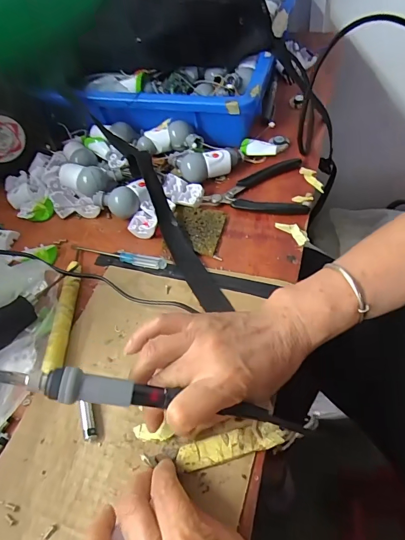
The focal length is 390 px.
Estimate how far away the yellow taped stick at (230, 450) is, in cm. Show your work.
Opposite edges: (176, 464), (284, 431)
Physical size across the line of sight ≈ 8.5 cm
Size in pixels = √((284 − 176)² + (464 − 431)²) = 113 px
Distance from the camera = focal length × physical size / size in pixels = 390 × 8.5 / 113 = 29.3 cm
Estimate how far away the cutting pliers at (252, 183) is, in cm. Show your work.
Opposite edges: (203, 199), (310, 204)
Physical size across the line of sight ≈ 12.4 cm
Size in pixels = √((310 − 203)² + (204 − 199)²) = 107 px
Distance from the camera = focal length × physical size / size in pixels = 390 × 12.4 / 107 = 45.2 cm
